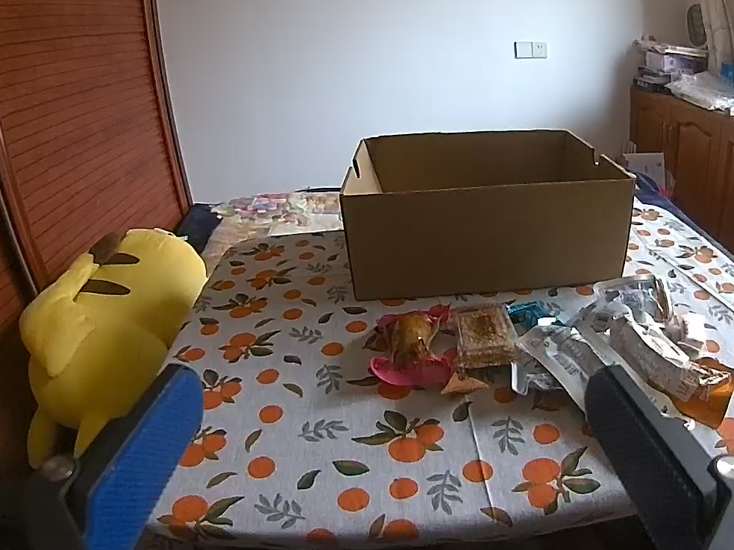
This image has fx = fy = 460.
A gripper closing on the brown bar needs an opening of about 2.1 inches.
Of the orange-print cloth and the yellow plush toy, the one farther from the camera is the yellow plush toy.
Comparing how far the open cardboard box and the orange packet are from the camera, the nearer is the orange packet.
